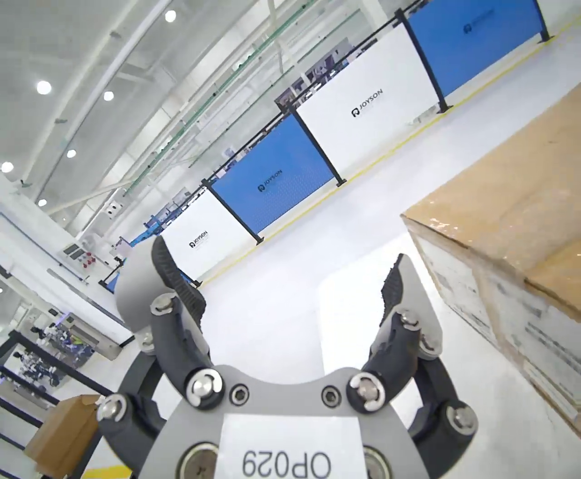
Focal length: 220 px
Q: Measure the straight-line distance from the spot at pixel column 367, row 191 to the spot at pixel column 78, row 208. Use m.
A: 8.01 m.
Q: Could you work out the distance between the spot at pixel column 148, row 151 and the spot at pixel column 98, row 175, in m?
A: 2.13 m.
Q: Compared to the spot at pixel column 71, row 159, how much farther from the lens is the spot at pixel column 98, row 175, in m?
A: 1.33 m.
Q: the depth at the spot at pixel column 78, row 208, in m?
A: 6.15 m.
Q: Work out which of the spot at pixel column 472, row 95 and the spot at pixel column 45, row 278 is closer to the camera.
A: The spot at pixel column 472, row 95.
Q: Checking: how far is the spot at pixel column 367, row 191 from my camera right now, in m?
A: 2.26 m.
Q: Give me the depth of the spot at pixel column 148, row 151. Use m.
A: 7.81 m.
